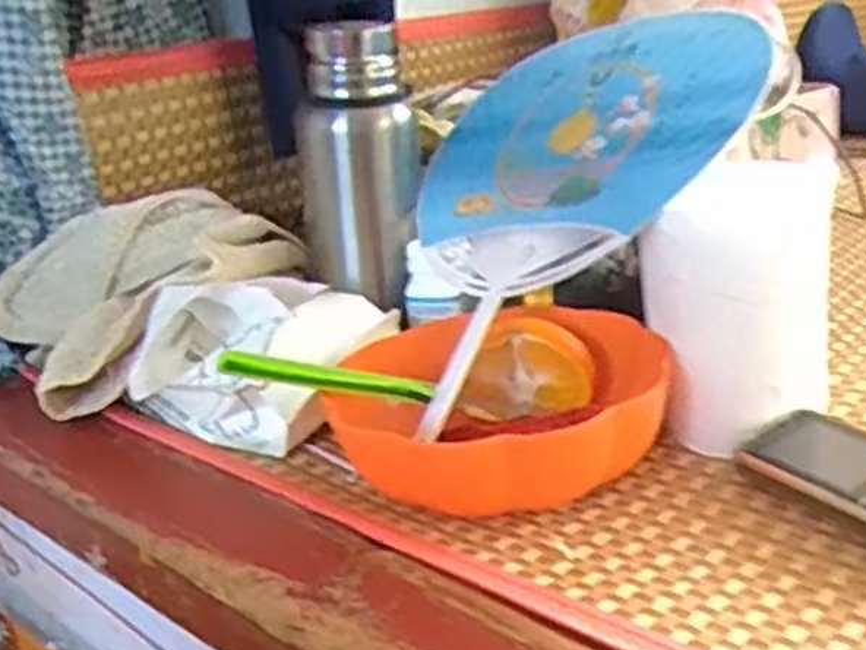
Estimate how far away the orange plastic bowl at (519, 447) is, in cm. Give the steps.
Opposite edges: (326, 423), (672, 379)
Actual size ≈ 18.5 cm
Size in pixels = √((672 − 326)² + (423 − 379)²) = 349 px
Focal length ≈ 960 px
Depth = focal length × actual size / size in pixels = 960 × 18.5 / 349 = 50.9 cm
